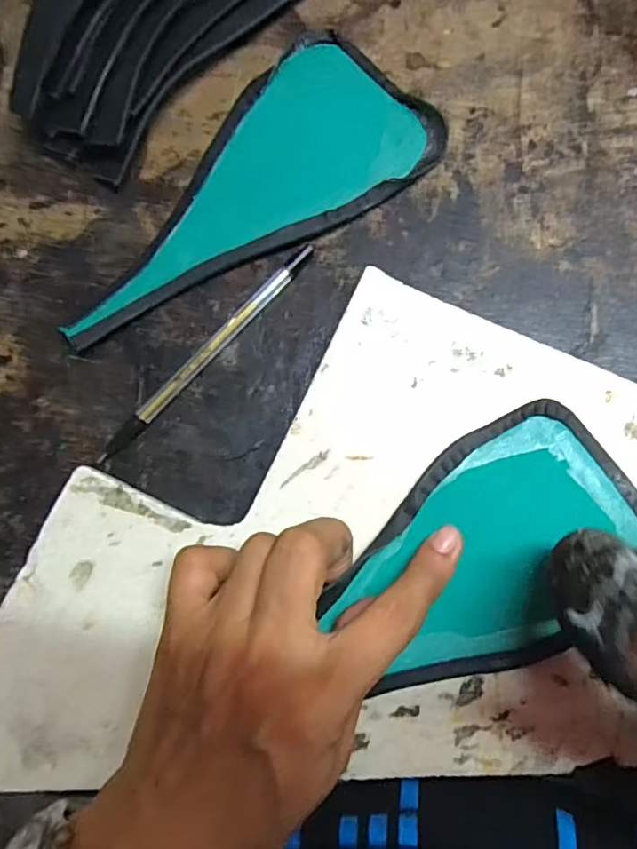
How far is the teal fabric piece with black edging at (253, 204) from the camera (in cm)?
27.2
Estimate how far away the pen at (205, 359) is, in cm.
26.0
